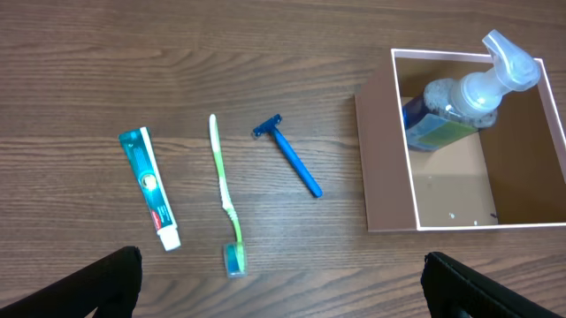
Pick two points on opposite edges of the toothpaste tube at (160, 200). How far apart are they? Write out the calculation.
Real span ≈ 14.5 cm
Edge pixels: (132, 130), (178, 246)
Span in pixels = √((178 − 132)² + (246 − 130)²) = 125 px
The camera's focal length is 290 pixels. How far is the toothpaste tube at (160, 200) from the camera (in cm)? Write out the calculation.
Distance = focal length × real span / span in pixels = 290 × 14.5 / 125 = 33.6 cm
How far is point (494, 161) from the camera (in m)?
0.383
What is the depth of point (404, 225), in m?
0.270
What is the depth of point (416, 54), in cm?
30.7
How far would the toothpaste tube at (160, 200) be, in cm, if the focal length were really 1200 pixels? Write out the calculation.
Distance = focal length × real span / span in pixels = 1200 × 14.5 / 125 = 139.2 cm
